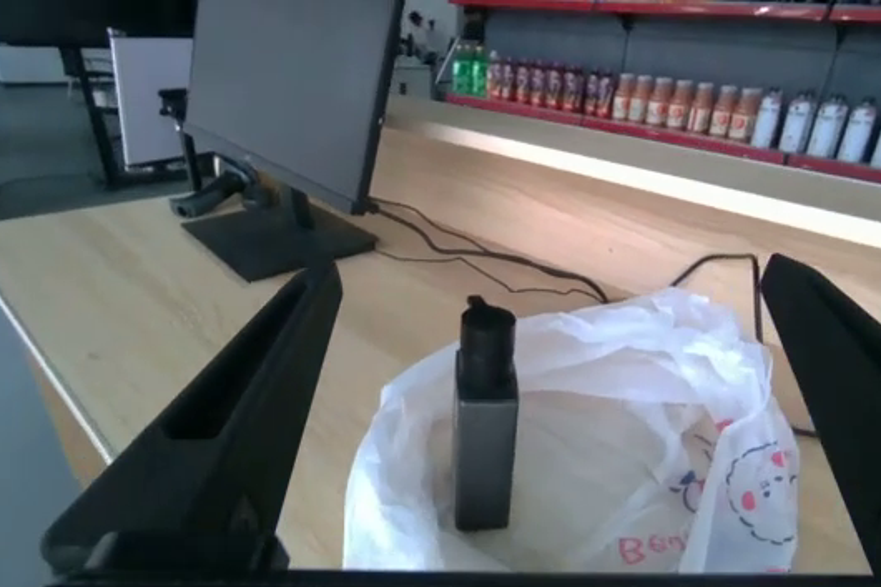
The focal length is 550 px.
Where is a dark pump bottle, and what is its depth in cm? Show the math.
Location: (486, 421)
Opposite edges: (456, 413), (518, 415)
Size in the image = √((518 - 456)² + (415 - 413)²) = 62 px
Real size ≈ 3.3 cm
Depth = focal length × real size / size in the image = 550 × 3.3 / 62 = 29.3 cm
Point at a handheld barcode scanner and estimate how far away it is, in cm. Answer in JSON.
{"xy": [210, 198], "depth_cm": 78.5}
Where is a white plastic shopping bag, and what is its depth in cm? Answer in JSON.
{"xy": [715, 399], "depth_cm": 39.5}
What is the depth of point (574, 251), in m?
0.665
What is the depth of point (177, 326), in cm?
51.9
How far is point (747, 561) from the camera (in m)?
0.303
